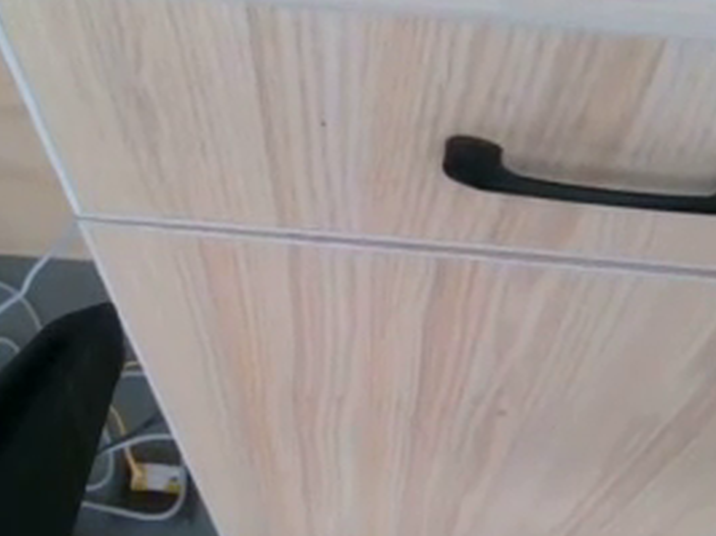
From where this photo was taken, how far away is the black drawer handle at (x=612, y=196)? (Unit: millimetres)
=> approx. 330 millimetres
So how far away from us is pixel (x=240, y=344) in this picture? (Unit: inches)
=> approx. 18.9 inches
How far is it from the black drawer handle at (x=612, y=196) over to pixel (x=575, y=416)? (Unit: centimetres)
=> approx. 22.4 centimetres
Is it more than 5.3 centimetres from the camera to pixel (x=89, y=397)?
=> yes
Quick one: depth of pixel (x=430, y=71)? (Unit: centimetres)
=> approx. 31.0 centimetres
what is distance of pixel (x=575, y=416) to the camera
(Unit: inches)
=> approx. 20.4 inches
